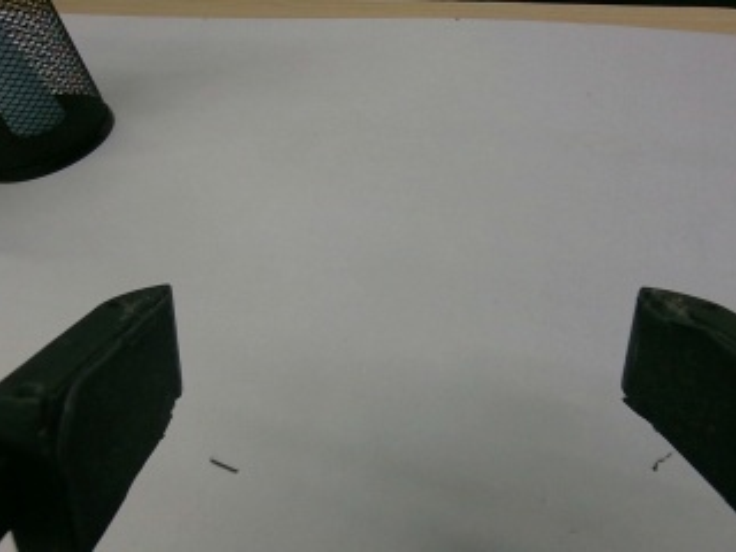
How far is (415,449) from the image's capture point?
15.1 centimetres

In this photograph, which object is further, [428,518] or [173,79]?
[173,79]

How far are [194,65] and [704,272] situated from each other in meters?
0.32

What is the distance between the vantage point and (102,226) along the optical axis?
0.23 metres

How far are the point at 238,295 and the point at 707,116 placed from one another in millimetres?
238

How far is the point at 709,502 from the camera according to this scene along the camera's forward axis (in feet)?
0.44

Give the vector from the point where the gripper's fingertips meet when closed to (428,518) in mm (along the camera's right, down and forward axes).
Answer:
(11, 59, 25)

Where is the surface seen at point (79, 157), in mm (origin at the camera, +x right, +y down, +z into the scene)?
(-161, -66, 272)

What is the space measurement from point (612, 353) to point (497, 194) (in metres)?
0.09

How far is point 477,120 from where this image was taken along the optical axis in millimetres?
261

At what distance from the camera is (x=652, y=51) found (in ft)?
0.95

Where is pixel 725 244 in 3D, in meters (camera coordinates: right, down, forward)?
(0.135, -0.012, 0.192)

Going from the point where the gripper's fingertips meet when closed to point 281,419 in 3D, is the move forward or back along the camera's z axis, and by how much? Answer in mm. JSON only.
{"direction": "forward", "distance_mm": 48}

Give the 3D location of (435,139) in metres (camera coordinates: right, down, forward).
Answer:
(0.034, -0.069, 0.254)

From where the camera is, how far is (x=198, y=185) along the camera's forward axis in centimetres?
24.7

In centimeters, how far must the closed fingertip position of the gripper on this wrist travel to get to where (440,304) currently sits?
7.6

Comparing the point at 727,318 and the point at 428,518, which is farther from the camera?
the point at 428,518

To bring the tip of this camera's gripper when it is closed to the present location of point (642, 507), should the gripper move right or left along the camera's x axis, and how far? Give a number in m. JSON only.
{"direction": "right", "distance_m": 0.068}

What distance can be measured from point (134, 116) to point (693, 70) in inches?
12.57

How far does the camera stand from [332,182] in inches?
9.38

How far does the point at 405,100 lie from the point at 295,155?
0.07 metres

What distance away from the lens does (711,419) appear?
7.6 cm

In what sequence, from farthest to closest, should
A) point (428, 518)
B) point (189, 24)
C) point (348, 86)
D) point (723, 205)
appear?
1. point (189, 24)
2. point (348, 86)
3. point (723, 205)
4. point (428, 518)

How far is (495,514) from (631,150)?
0.18 metres

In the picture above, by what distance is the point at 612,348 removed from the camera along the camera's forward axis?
167 millimetres

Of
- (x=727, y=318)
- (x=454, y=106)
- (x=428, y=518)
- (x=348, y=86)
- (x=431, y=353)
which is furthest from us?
(x=348, y=86)

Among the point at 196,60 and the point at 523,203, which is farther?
the point at 196,60
